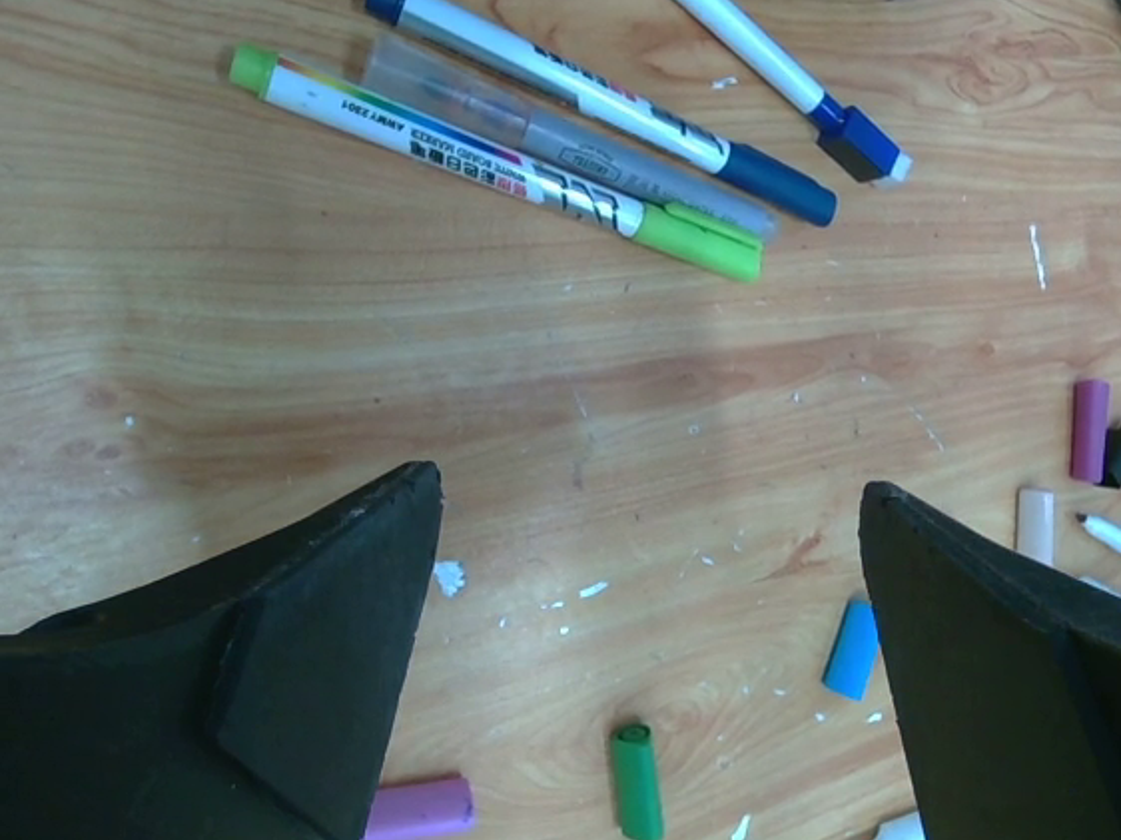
> Camera distance of the lime cap at 675,230? Round it. Don't use digits.
Twenty-one centimetres.
> Estimate the true distance between the lime cap at 675,230 and the purple cap at 1092,394. Round it. Don't use digits.
Twenty centimetres.
